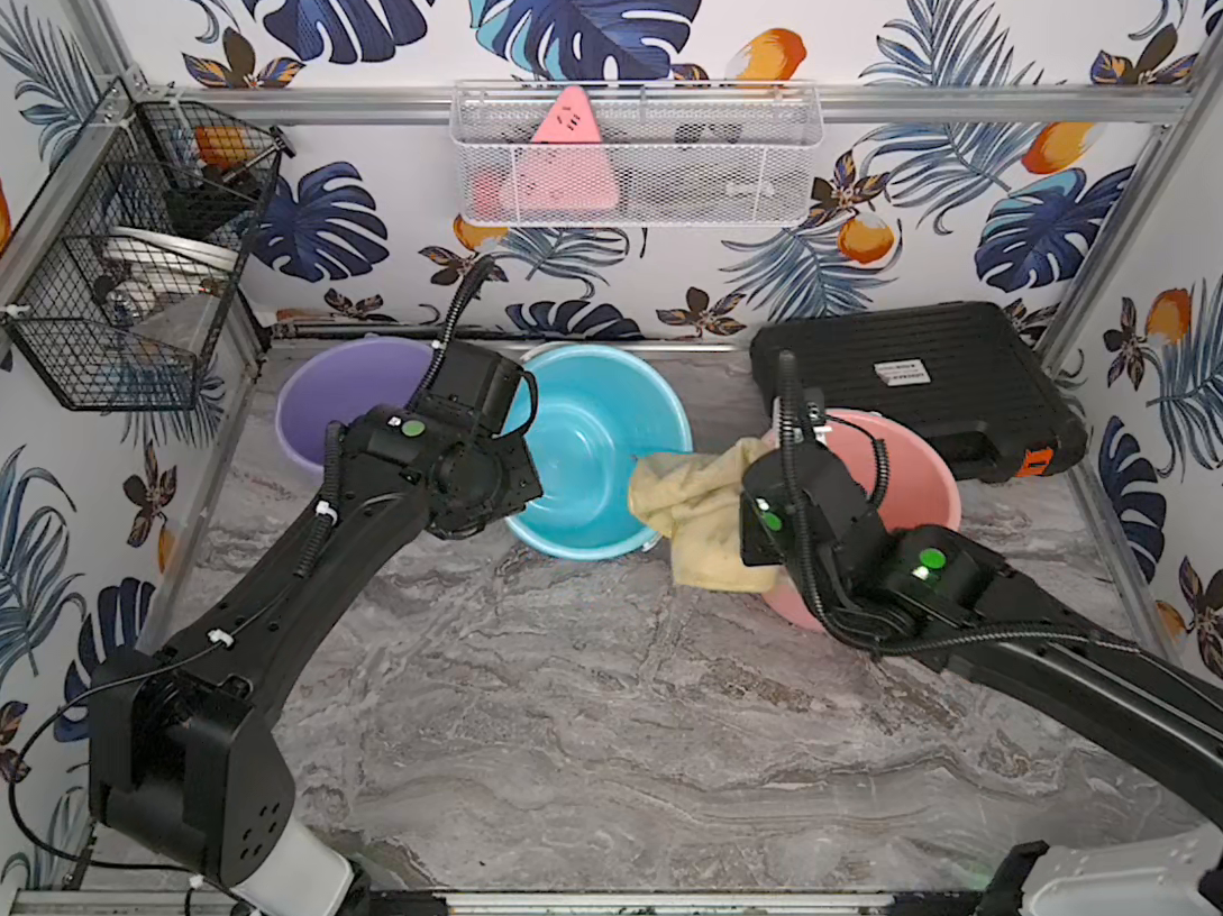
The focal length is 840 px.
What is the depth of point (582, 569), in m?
1.007
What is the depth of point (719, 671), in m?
0.927
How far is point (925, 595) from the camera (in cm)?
51.4
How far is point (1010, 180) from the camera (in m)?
1.053
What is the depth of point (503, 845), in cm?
81.9
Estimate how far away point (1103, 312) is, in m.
1.153
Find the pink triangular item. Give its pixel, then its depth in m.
(569, 176), 0.890 m
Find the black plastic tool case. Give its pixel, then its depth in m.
(967, 369), 1.119 m
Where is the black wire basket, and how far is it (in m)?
(111, 291), 0.850 m
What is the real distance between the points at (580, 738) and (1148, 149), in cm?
95.7
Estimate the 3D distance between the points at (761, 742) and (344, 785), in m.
0.432
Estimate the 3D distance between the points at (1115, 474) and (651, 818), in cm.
77.1
